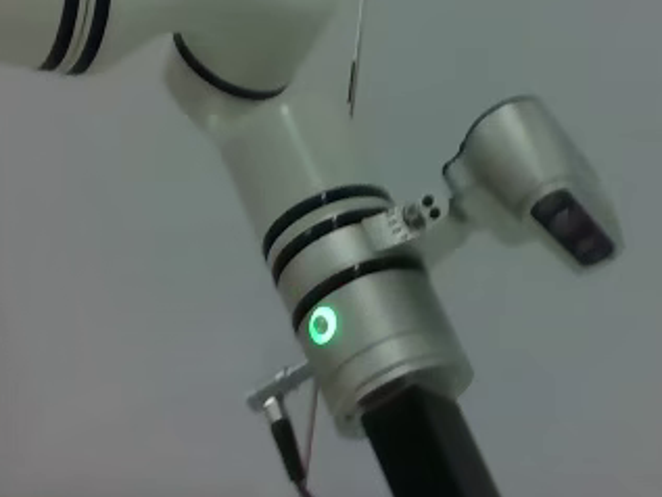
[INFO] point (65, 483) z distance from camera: 780 millimetres
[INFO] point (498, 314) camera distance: 787 millimetres
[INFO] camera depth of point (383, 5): 750 millimetres
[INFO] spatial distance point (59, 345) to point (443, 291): 233 millimetres
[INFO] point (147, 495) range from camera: 783 millimetres
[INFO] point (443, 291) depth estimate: 783 millimetres
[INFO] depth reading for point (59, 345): 765 millimetres
